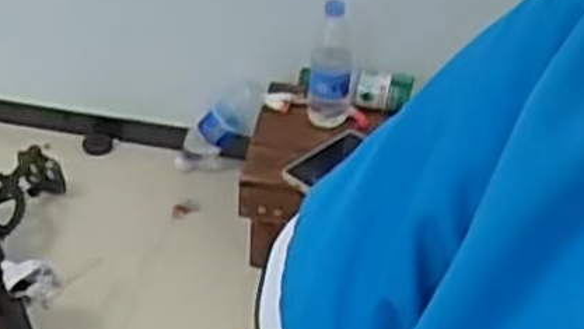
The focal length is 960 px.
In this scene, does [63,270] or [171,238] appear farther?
[171,238]

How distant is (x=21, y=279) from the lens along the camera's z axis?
129.9 cm

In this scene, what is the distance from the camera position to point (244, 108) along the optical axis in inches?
66.09

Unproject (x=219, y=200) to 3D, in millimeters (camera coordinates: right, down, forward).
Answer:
(-128, 64, 1673)

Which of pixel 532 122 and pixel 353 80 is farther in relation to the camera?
pixel 353 80

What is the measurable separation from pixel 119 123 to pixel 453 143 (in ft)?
5.047

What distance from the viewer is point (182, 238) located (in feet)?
5.251

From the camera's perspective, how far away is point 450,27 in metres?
1.654

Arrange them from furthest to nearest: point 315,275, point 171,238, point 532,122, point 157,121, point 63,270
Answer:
point 157,121, point 171,238, point 63,270, point 315,275, point 532,122

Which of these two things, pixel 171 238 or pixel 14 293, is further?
pixel 171 238

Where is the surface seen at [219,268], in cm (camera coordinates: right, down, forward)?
(-11.8, 16.7, 153.7)

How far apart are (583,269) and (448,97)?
3.21 inches

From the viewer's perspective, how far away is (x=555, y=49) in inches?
10.87

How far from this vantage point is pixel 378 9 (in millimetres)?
1542

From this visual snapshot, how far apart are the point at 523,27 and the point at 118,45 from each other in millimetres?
1426

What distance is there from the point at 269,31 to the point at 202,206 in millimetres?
323

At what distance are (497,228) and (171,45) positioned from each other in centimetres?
137.4

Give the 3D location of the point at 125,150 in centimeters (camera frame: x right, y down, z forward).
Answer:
(-30.9, -2.6, 177.1)

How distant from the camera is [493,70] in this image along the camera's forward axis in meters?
0.301

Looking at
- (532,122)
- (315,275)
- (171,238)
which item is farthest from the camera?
(171,238)

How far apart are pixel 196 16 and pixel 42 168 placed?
37.4 centimetres

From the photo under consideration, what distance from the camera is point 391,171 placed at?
1.067ft

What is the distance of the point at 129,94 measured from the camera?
176.5 cm
